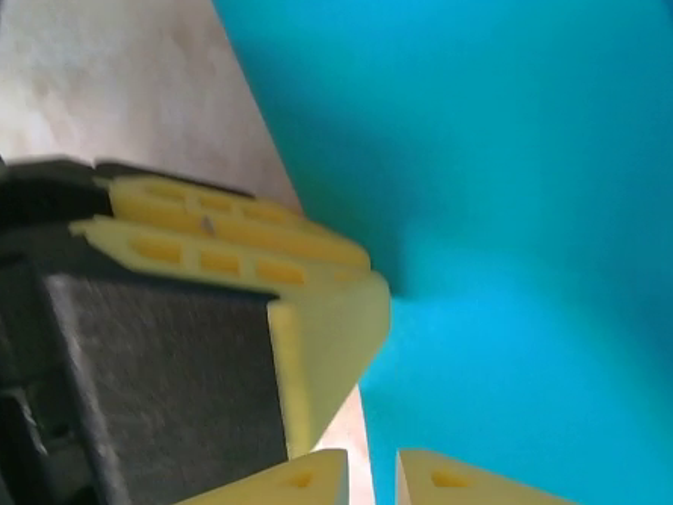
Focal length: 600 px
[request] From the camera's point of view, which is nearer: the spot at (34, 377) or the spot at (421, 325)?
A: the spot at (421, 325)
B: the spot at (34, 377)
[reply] B: the spot at (34, 377)
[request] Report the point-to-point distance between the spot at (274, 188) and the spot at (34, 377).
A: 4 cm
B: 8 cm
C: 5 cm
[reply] B: 8 cm
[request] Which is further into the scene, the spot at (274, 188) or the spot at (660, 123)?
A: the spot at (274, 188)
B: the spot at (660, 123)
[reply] A: the spot at (274, 188)
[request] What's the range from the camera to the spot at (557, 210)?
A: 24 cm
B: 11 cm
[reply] B: 11 cm
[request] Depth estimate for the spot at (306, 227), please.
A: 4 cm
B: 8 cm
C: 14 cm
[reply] C: 14 cm
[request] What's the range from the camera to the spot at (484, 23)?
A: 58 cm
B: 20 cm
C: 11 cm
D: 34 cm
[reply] C: 11 cm
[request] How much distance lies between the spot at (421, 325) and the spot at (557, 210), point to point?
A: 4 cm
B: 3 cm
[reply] A: 4 cm
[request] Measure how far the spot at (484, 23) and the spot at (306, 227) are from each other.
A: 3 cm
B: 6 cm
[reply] B: 6 cm
